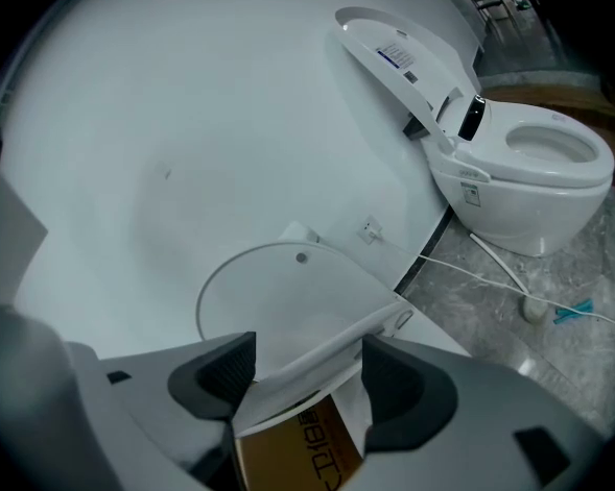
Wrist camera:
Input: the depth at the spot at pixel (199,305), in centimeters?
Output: 22.0 centimeters
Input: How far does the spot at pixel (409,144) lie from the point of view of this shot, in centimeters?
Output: 49.3 centimeters
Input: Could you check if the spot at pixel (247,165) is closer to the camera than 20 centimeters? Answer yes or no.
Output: no
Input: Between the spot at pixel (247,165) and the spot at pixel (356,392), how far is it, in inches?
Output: 25.4 inches
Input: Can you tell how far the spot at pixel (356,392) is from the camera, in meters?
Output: 0.295 meters
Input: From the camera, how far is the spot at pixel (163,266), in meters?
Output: 0.367 meters
